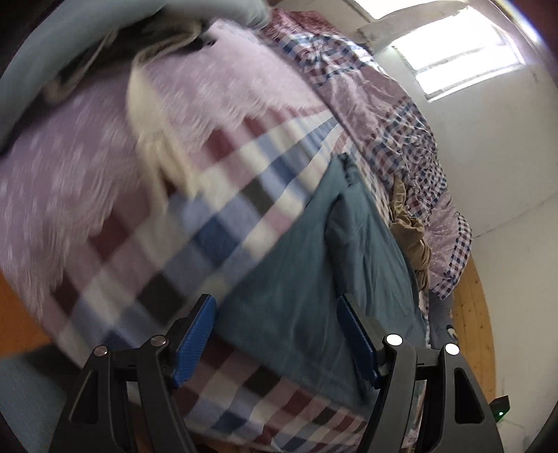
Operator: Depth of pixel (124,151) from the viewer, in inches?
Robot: 3.6 in
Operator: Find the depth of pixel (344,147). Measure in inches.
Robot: 17.7 in
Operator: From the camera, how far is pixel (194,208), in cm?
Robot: 11.8 cm
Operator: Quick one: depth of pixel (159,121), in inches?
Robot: 4.1 in
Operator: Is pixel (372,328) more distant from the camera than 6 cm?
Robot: yes
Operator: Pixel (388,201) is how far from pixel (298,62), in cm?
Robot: 54.1 cm
